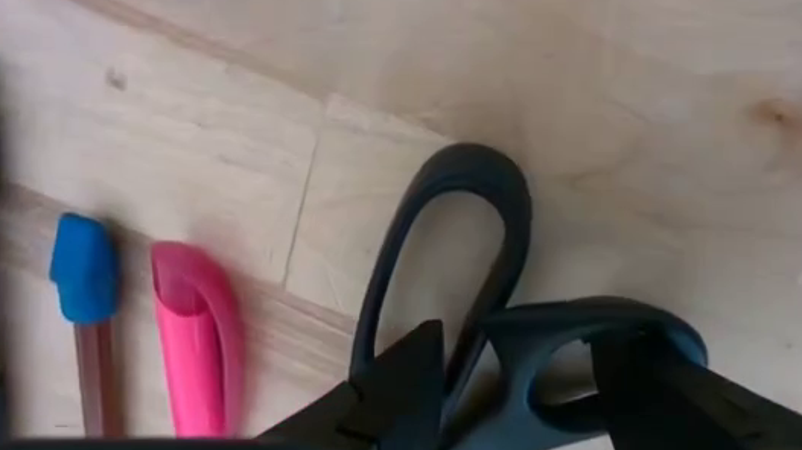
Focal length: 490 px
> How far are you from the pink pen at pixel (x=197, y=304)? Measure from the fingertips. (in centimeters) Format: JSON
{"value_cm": 7}
